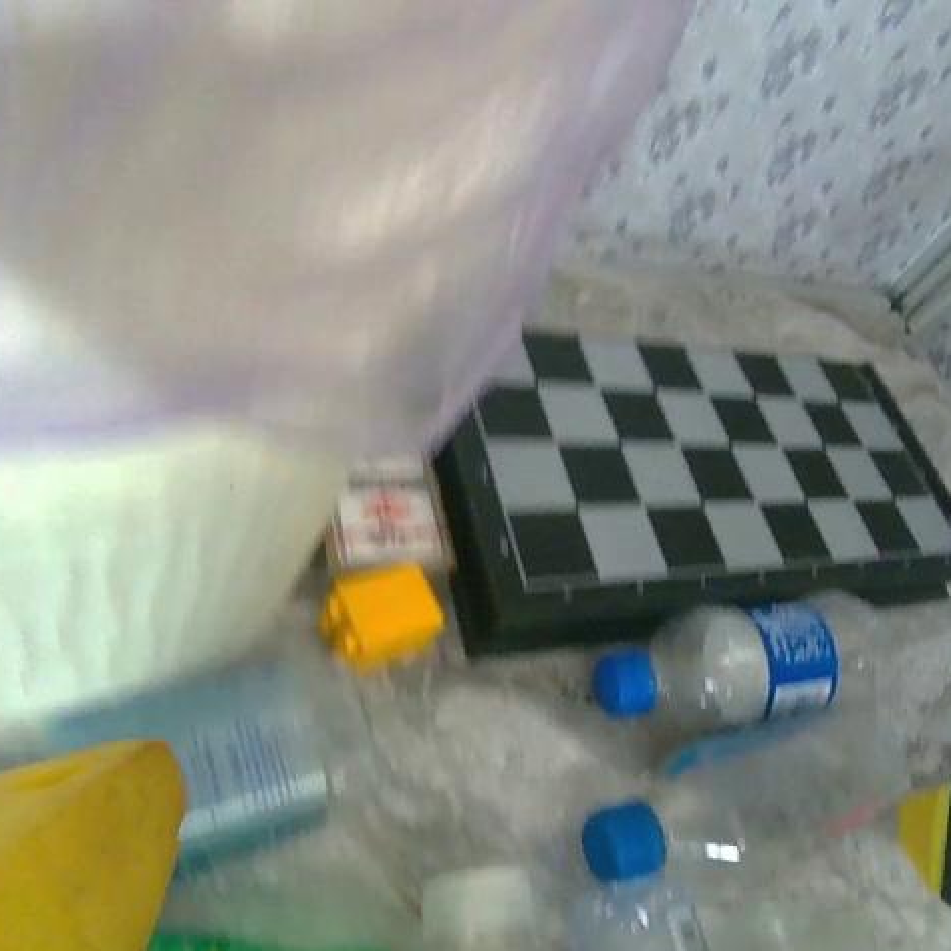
If I want a cropped picture showing the blue cap at column 621, row 835 without the small yellow cube at column 383, row 615, should I cut from the right or left side? Answer in JSON. Answer: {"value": "left"}
To lose sight of the blue cap at column 621, row 835 as quickly as possible by panning, which way should the camera go, right or left? Answer in JSON. Answer: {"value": "left"}
